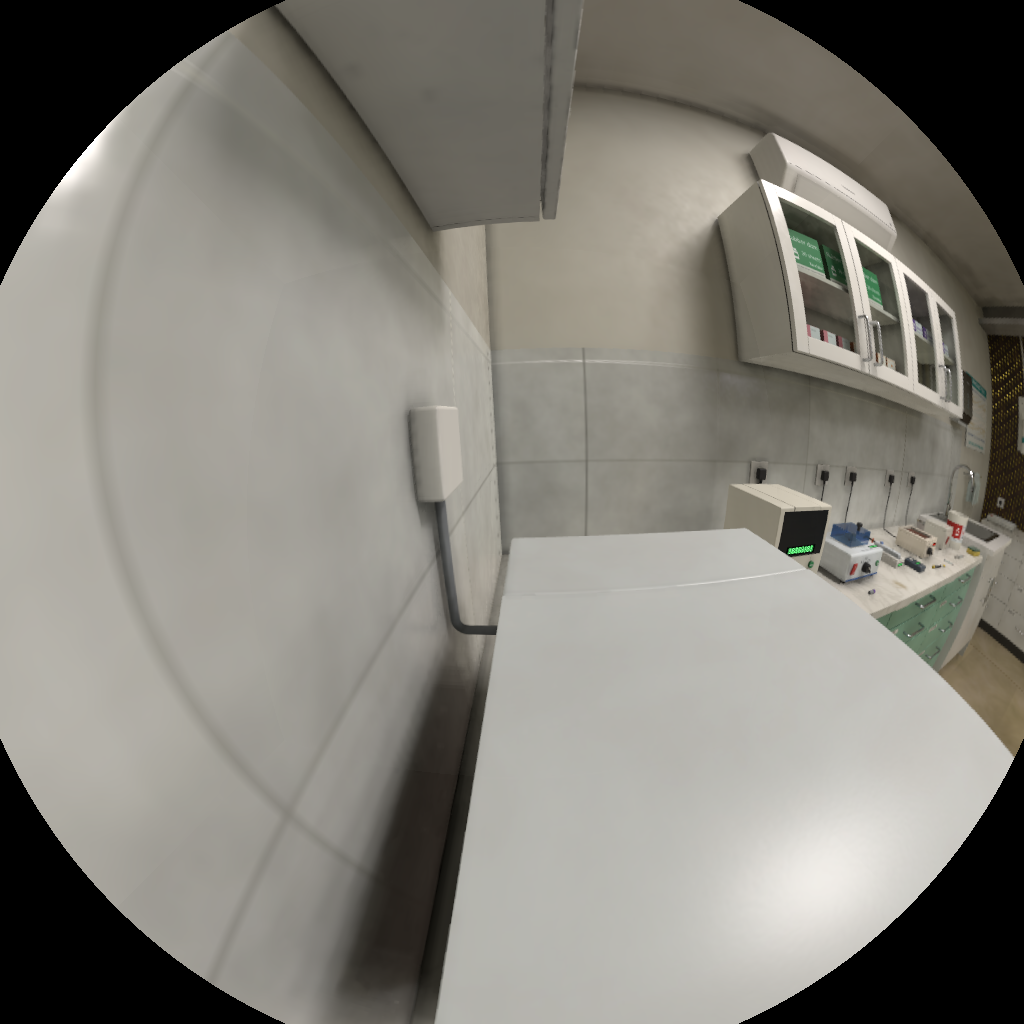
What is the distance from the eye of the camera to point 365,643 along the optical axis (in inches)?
7.41

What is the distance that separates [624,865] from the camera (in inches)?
2.70

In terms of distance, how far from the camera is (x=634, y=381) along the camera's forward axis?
914 millimetres

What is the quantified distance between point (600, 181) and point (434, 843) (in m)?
1.57

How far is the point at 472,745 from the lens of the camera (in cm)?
41.2

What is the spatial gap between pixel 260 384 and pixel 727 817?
10.21 inches

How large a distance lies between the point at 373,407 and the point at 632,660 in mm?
237

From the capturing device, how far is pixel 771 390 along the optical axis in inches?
34.47

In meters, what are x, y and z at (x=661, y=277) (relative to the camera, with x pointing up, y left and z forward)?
(0.735, -0.468, 0.806)

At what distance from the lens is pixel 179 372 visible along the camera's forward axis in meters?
0.06

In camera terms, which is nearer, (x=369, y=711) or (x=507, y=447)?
(x=369, y=711)

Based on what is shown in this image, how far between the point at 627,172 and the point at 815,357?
2.827ft

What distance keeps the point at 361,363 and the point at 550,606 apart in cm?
22.2

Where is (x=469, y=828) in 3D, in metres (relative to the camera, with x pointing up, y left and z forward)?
(-0.124, 0.017, 0.090)

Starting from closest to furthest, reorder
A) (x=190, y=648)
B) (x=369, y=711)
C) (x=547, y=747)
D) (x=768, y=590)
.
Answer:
(x=190, y=648) < (x=547, y=747) < (x=369, y=711) < (x=768, y=590)

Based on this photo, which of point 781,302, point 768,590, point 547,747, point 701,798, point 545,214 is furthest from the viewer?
point 781,302

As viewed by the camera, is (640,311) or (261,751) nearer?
(261,751)

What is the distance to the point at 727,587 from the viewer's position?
0.821ft

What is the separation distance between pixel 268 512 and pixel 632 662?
20.8 centimetres

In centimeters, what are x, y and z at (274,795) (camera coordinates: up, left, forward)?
(-11.7, 9.8, 7.9)

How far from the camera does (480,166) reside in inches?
7.44

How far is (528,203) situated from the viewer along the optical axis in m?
0.26

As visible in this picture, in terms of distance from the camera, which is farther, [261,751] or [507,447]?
[507,447]
